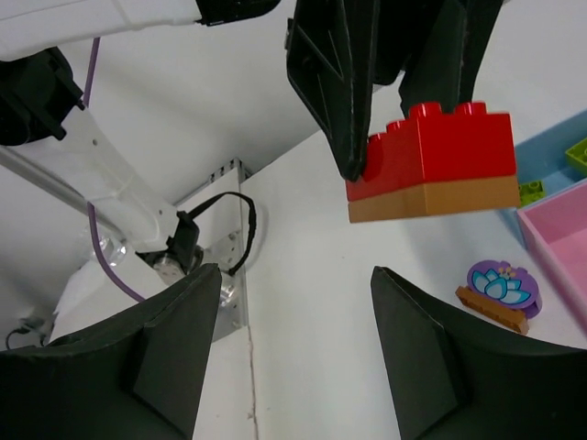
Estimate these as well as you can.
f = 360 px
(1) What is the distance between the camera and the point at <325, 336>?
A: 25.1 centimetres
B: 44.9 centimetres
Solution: B
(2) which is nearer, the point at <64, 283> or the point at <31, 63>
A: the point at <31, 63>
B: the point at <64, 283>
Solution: A
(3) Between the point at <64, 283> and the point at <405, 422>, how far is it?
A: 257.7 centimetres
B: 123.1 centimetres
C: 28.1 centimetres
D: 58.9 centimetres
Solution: B
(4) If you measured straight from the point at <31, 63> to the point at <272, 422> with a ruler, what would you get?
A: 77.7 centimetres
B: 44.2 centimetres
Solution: B
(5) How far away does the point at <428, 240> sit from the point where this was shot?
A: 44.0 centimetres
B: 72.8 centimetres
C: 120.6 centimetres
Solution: A
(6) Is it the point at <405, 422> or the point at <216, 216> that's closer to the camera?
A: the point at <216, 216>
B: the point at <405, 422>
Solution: B
